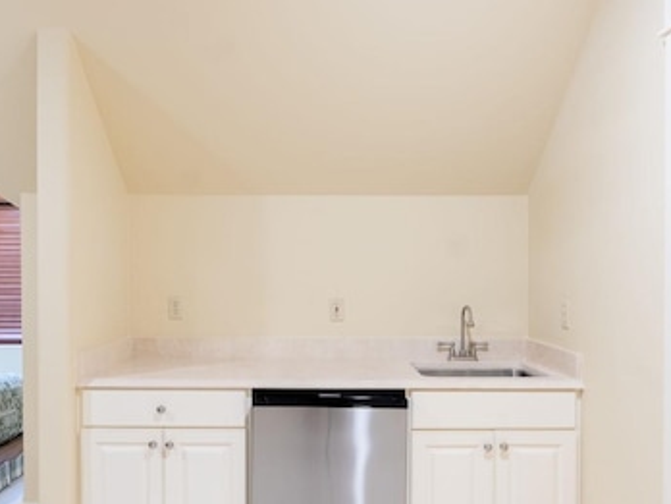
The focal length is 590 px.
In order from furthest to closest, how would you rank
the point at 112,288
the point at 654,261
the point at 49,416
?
the point at 112,288, the point at 49,416, the point at 654,261

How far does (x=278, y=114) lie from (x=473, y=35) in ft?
2.92

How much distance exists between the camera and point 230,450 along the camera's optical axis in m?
2.39

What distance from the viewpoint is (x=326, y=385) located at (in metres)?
2.38

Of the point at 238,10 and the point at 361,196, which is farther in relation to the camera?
the point at 361,196

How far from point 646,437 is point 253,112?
2.01m

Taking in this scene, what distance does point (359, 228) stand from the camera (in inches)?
123

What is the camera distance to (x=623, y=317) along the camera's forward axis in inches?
81.0

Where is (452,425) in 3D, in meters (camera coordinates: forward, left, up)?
(2.40, -0.48, -0.71)

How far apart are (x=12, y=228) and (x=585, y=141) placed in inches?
181

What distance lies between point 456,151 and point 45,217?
1.83m

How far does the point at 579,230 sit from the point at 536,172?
595 mm

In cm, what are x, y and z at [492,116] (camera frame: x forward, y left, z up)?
(273, -71, 60)

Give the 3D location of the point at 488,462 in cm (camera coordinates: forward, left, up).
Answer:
(238, -62, -86)

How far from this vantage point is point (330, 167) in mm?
2958

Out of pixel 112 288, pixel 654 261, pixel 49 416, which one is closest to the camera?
pixel 654 261

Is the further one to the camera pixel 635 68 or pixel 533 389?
pixel 533 389

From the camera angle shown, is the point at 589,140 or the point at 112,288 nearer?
the point at 589,140

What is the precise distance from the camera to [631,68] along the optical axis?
6.76 ft

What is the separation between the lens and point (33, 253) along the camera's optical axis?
2.94 metres

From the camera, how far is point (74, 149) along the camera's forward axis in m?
2.43

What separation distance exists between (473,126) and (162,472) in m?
2.03

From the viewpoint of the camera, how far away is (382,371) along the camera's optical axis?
8.72 feet
